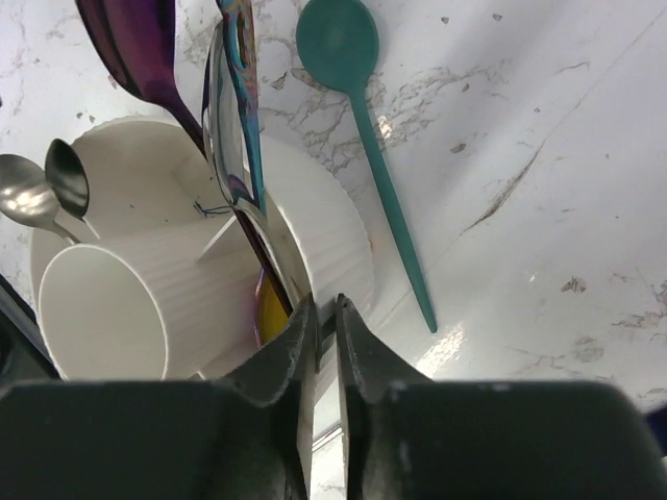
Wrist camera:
Would point column 538, row 344 be farther from the viewpoint than point column 79, row 371?
Yes.
depth from camera for point column 618, row 57
In inches, please. Answer in a sentence.
The camera sees point column 618, row 57 at a depth of 6.6 inches.
What is the depth value of point column 602, row 251? In inches, please. Answer in a sentence.
The camera is separated from point column 602, row 251 by 7.2 inches.
Verify: point column 519, row 135 has smaller depth from the camera than point column 43, row 289.
No.
Depth estimate for point column 102, row 367, please. In inches, please. Answer in a sentence.
Along the camera's viewing axis, point column 102, row 367 is 6.5 inches out.
dist point column 102, row 367 to point column 538, row 344? In inches, please. Answer in a sentence.
The estimated distance from point column 538, row 344 to point column 102, row 367 is 7.8 inches.
